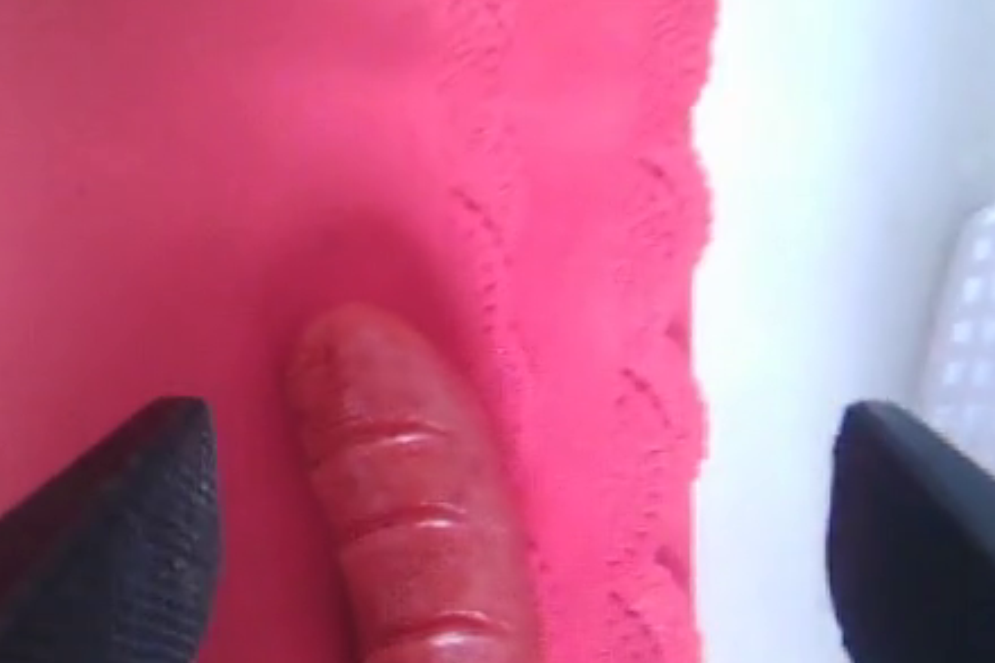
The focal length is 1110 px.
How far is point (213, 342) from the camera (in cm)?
17.7
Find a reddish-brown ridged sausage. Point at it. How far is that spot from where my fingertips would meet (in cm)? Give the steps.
Where the fingertips would meet: at (534, 483), depth ≈ 12.0 cm
Reddish-brown ridged sausage: at (399, 544), depth ≈ 16.3 cm
Forward = object depth − fingertip depth = 16.3 − 12.0 = 4.3 cm
Right of the fingertips ≈ -1.9 cm
Down from the fingertips ≈ 2.1 cm
Distance = √(forward² + right² + down²) = √(4.3² + (-1.9)² + 2.1²) = 5.1 cm
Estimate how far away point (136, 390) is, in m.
0.172
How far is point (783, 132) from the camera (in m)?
0.228
